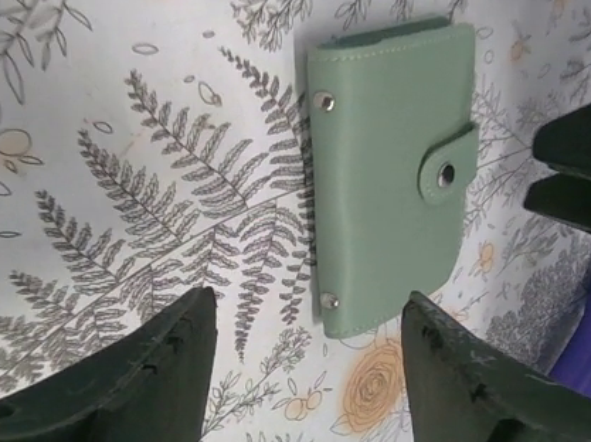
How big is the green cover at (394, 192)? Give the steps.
Physical size ~ 10.4 cm
Opposite edges: (390, 28), (398, 310)
Size in pixels = sqrt((398 - 390)**2 + (310 - 28)**2) = 282 px
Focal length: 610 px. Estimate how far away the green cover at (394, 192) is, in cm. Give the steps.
Depth = focal length * physical size / size in pixels = 610 * 10.4 / 282 = 22.5 cm
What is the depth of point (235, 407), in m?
0.213
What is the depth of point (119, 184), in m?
0.161
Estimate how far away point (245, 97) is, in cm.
18.1
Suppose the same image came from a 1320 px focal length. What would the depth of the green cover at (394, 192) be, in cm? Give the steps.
Depth = focal length * physical size / size in pixels = 1320 * 10.4 / 282 = 48.7 cm
